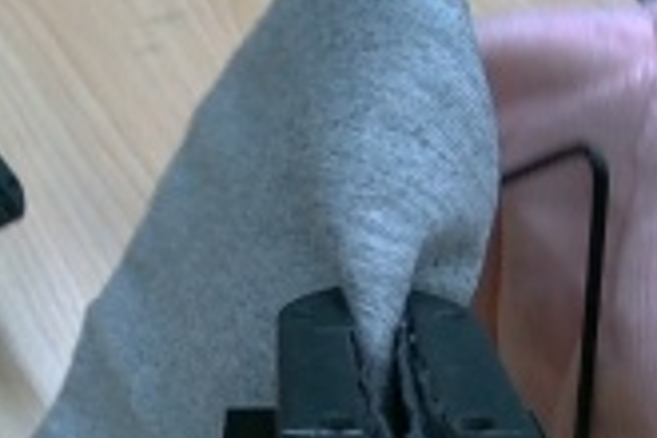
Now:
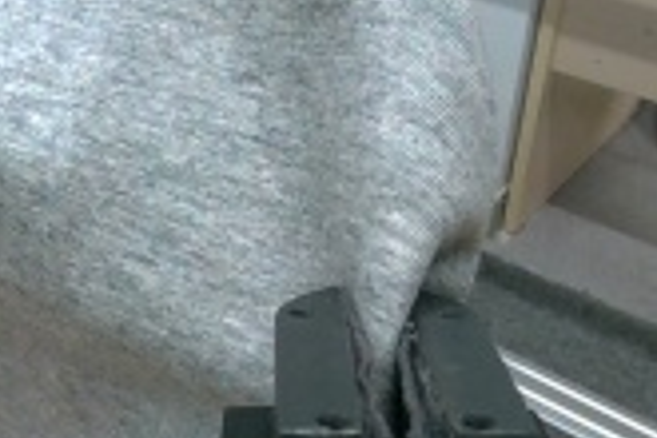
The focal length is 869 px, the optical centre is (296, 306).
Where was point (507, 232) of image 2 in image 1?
out of view
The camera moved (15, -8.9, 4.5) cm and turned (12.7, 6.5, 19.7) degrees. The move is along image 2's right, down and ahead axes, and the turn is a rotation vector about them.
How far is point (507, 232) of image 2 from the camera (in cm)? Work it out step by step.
Same point in image 1: out of view, so can't triangulate
Depth by eye: about 153.9 cm
